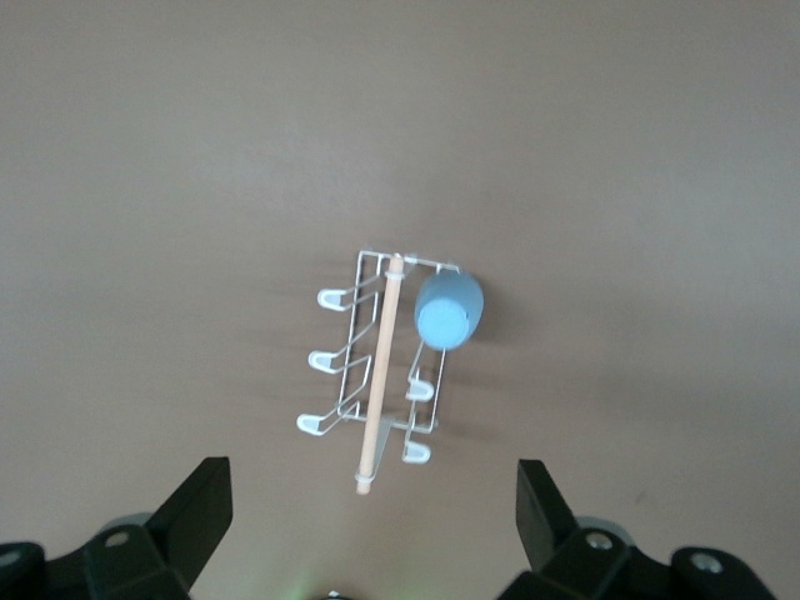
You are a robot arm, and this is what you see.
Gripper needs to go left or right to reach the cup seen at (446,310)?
For the cup seen at (446,310), it's right.
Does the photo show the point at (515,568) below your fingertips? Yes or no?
Yes.
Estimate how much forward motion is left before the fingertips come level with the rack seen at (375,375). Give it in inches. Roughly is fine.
13 in.
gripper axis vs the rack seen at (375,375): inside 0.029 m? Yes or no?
No.
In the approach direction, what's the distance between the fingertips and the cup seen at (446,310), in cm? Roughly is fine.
Roughly 32 cm.
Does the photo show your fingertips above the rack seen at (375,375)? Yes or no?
No.
